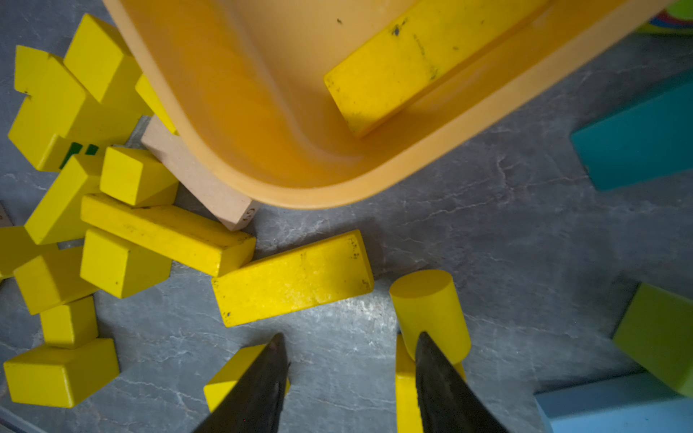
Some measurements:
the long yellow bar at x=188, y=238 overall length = 0.092 m.
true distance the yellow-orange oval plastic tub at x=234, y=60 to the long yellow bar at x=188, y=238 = 0.087 m.
